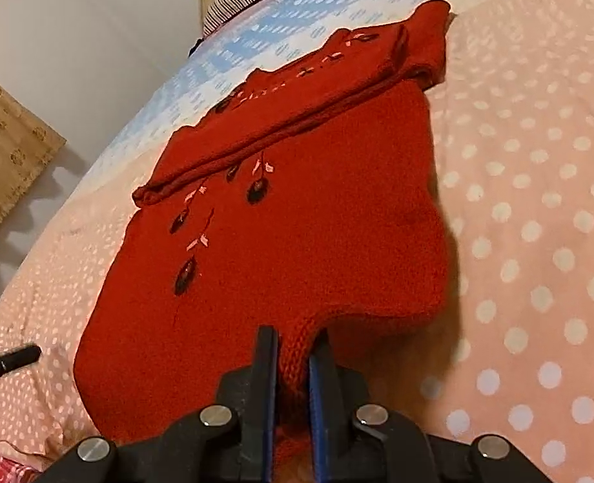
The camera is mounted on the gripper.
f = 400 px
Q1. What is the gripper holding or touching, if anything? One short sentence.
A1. The gripper is pinching the edge of a red sweater.

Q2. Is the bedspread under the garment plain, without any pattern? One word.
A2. No

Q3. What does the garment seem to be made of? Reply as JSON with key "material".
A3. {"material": "knitted yarn"}

Q4. what's the gap in depth from the point at [325, 377] to the point at [115, 333]
A4. Just about 8.7 in.

Q5. Range to the red knit sweater located at [315, 229]?
A5. The red knit sweater located at [315, 229] sits about 9.2 in away.

